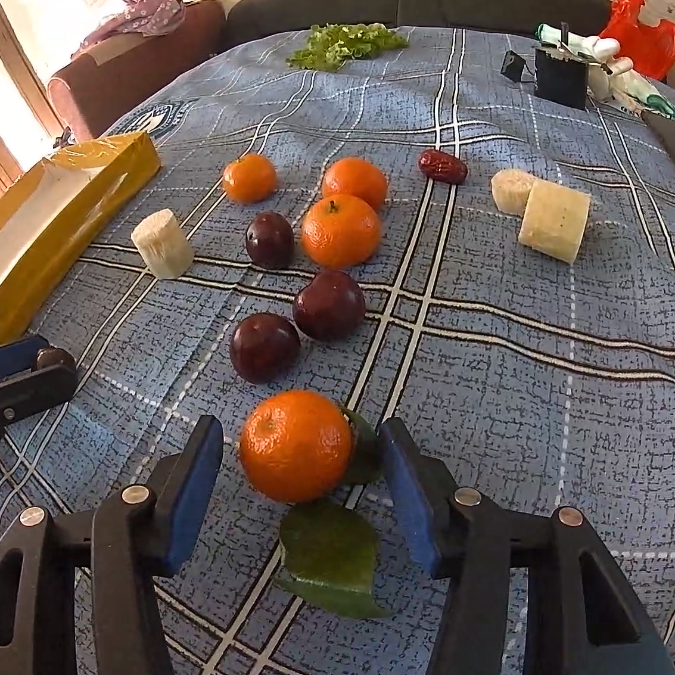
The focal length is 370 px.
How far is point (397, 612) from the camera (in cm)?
8.6
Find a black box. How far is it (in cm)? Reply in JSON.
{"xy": [562, 76], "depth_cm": 20.5}
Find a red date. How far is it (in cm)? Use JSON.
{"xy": [442, 165], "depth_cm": 18.8}
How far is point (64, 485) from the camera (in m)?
0.140
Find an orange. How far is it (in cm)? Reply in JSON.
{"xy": [296, 445], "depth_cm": 9.9}
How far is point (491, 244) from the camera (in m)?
0.163
